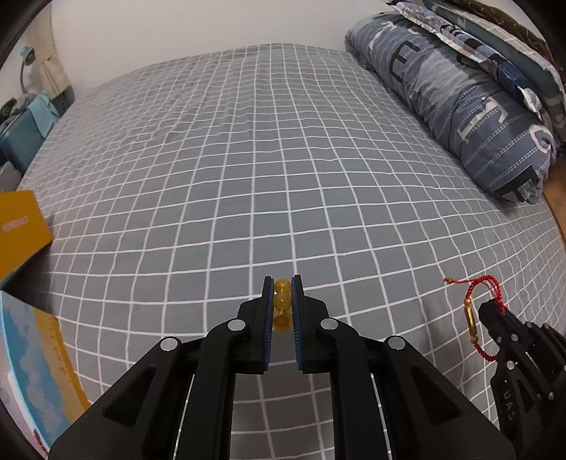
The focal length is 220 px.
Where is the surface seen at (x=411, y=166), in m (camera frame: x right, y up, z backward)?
(0.256, 0.131, -0.360)

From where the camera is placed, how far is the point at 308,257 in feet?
0.812

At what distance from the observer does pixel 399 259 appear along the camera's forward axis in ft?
0.802

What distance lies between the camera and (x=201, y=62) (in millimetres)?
613

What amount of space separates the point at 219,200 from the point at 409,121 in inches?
22.07

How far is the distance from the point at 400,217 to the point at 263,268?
8.23 inches

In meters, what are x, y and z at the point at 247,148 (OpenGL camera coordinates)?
(-0.061, 0.153, -0.372)

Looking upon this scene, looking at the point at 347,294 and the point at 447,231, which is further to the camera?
the point at 447,231

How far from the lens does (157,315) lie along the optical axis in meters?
0.200

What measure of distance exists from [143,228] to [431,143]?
64.7cm

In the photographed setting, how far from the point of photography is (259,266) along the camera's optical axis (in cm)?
24.0

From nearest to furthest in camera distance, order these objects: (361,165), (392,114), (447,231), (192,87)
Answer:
1. (447,231)
2. (361,165)
3. (392,114)
4. (192,87)

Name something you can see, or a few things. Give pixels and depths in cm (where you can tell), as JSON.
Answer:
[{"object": "teal suitcase", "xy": [21, 138]}, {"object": "bed", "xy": [248, 159], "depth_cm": 35.2}]

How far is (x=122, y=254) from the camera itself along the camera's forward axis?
9.45 inches

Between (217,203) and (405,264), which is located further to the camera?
(217,203)

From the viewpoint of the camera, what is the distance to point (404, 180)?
0.332 meters

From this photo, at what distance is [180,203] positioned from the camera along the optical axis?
29.3 cm

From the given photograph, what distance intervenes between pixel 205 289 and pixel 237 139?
0.294 m
